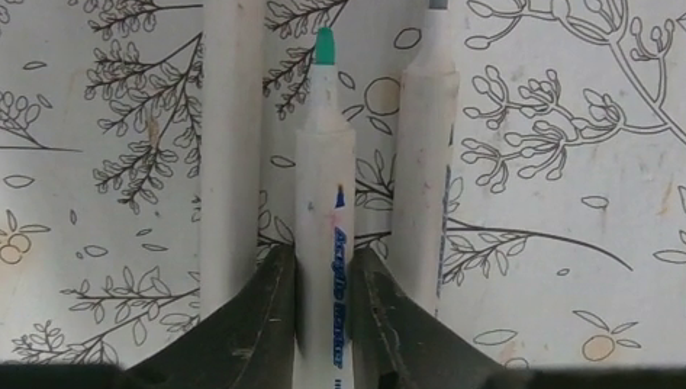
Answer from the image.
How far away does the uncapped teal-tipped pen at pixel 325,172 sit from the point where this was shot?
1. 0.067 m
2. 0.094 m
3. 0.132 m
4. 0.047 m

3

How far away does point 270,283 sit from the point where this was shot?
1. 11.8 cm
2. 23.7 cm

1

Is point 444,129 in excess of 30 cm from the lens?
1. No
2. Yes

1

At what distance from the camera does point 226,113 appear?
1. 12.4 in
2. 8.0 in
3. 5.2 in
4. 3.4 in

3

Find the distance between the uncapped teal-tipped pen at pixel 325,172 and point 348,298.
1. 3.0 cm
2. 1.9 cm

1

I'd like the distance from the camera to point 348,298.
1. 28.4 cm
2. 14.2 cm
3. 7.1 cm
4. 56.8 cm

2

